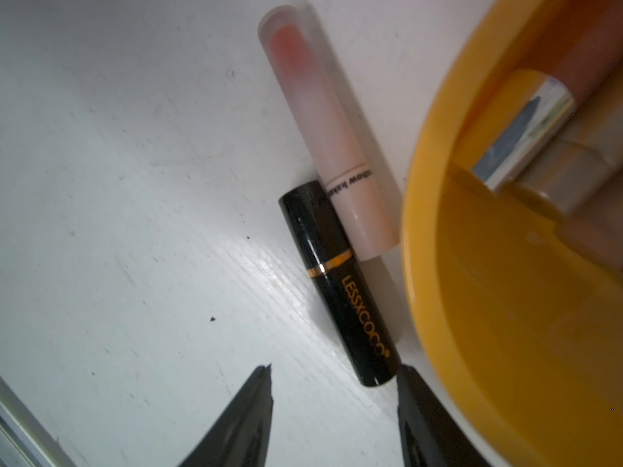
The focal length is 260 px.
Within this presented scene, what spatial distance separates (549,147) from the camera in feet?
0.250

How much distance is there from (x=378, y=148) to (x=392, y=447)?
128 millimetres

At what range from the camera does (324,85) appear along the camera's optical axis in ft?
0.314

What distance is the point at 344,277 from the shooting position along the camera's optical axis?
0.100m

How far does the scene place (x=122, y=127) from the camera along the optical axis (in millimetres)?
136

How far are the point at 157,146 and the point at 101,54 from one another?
0.049 meters

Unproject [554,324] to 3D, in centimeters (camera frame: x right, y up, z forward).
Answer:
(9.4, -3.3, 9.5)

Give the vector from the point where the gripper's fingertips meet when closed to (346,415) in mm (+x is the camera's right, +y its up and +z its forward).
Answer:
(10, -32, 31)

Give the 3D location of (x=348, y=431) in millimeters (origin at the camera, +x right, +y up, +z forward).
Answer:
(19, -90, 127)

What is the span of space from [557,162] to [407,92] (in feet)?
0.177

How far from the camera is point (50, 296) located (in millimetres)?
166

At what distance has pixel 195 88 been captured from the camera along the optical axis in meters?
0.123

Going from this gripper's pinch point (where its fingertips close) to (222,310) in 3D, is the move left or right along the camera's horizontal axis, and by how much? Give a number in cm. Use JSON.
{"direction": "left", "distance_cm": 5.2}

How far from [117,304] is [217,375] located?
0.067 meters

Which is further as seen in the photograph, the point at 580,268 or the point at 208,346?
the point at 208,346

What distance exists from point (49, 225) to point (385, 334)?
189mm

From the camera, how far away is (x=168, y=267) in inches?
5.53

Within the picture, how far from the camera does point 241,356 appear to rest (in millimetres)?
137

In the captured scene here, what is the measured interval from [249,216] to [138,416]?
0.134 m

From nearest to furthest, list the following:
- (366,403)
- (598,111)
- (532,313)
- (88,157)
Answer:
1. (598,111)
2. (532,313)
3. (366,403)
4. (88,157)

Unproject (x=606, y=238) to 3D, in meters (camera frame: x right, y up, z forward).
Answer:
(0.092, -0.002, 0.075)

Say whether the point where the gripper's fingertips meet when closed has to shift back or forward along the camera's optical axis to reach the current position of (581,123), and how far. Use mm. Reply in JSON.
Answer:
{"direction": "back", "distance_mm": 23}

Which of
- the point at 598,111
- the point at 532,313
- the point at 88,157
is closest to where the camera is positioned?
the point at 598,111

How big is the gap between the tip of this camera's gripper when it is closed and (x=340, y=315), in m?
0.022

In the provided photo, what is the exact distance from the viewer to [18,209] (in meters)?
0.162

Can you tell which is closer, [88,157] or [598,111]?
[598,111]

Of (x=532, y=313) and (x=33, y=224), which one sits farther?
(x=33, y=224)
